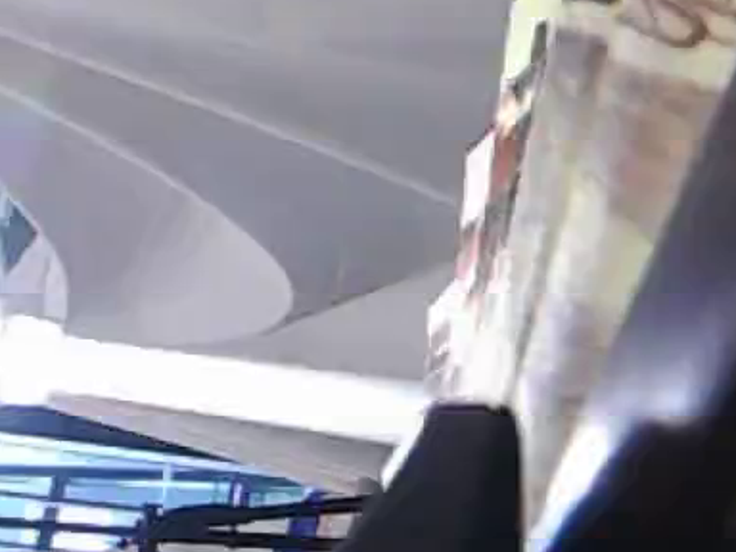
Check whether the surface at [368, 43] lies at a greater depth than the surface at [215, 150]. no
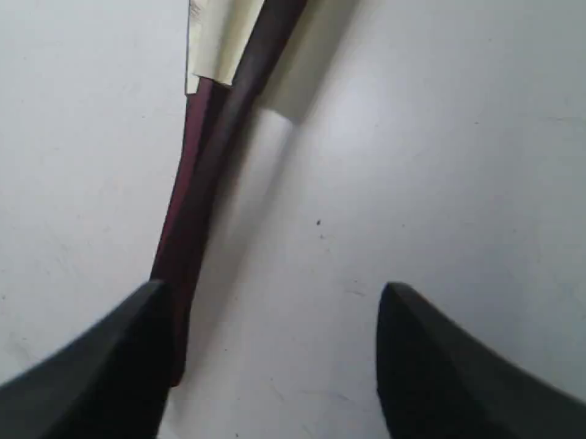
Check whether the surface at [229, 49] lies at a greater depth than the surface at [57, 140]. no
